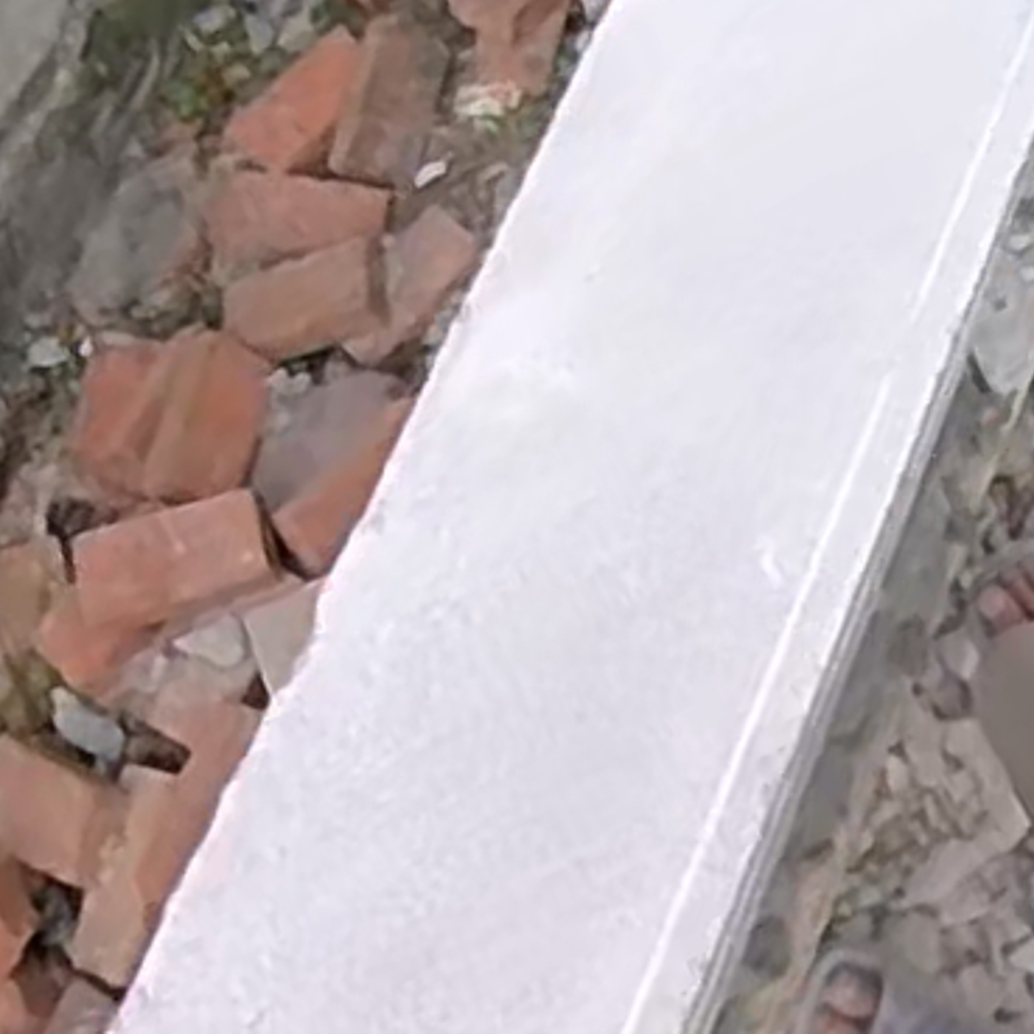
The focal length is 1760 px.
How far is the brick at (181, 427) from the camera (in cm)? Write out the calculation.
Opposite edges: (72, 416), (266, 416)
Physical size ~ 17.8 cm
Size in pixels = 266 - 72 = 194 px
Distance = focal length * physical size / size in pixels = 1760 * 17.8 / 194 = 161.5 cm
